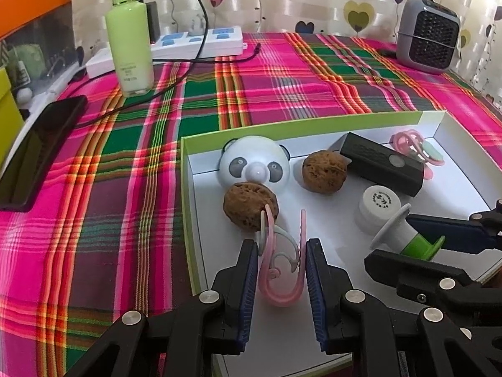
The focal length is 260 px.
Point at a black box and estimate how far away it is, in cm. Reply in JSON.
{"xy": [382, 163], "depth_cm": 17.0}
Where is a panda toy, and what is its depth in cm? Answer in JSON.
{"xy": [255, 169], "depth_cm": 15.6}
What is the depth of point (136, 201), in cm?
16.3
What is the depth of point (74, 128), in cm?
21.1
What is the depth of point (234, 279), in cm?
8.8
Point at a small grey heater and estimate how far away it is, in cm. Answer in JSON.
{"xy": [428, 35], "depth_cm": 32.9}
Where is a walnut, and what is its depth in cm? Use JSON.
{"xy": [249, 205], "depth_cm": 13.6}
